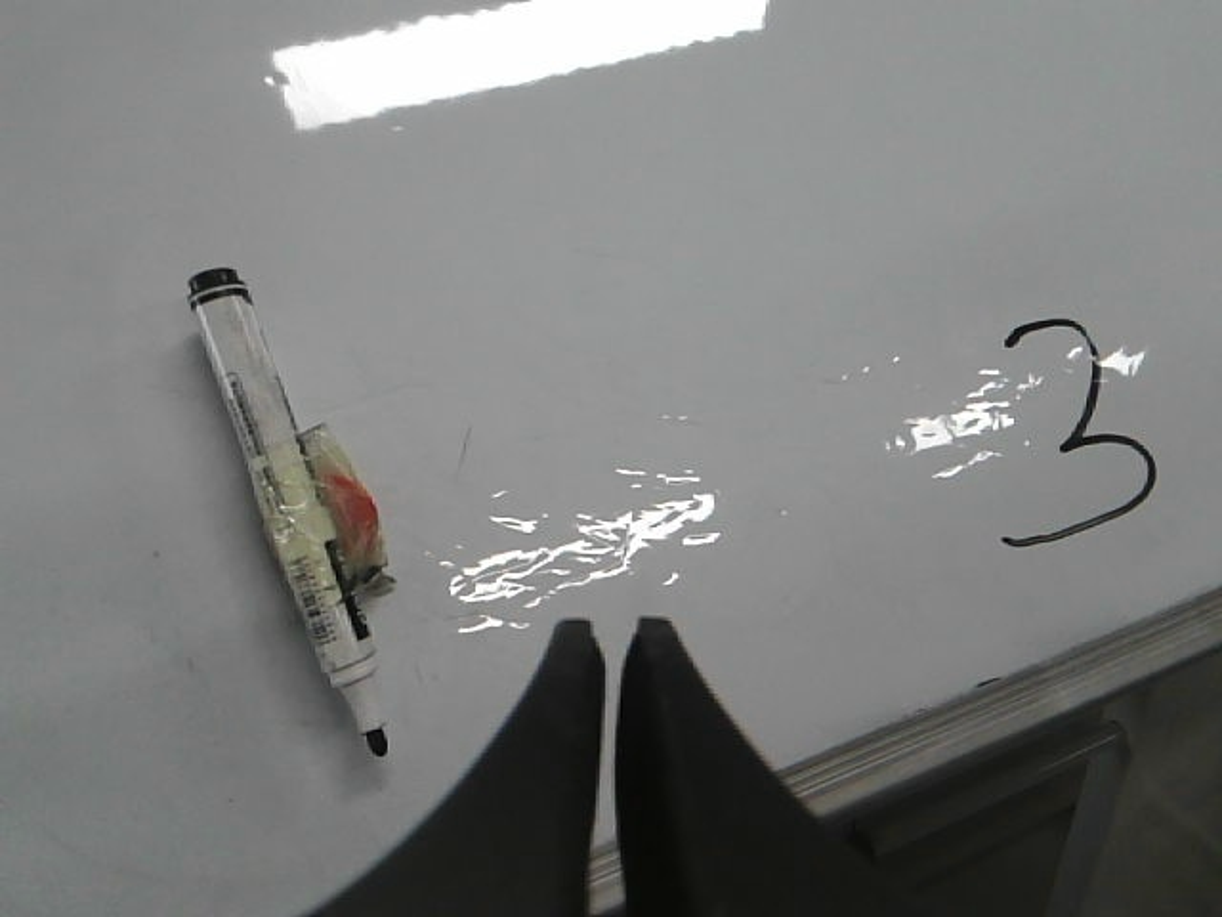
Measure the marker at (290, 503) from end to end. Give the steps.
Physical size ≈ 13.7 cm
Endpoints: (205, 272), (383, 754)
Size in the image = √((383 - 205)² + (754 - 272)²) = 514 px
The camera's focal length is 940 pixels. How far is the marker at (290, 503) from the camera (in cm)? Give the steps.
Distance = focal length · physical size / size in the image = 940 · 13.7 / 514 = 25.1 cm
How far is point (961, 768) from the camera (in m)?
0.314
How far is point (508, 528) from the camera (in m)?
0.289
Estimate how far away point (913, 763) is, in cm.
30.7
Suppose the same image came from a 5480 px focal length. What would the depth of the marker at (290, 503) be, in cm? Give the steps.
Distance = focal length · physical size / size in the image = 5480 · 13.7 / 514 = 146.1 cm
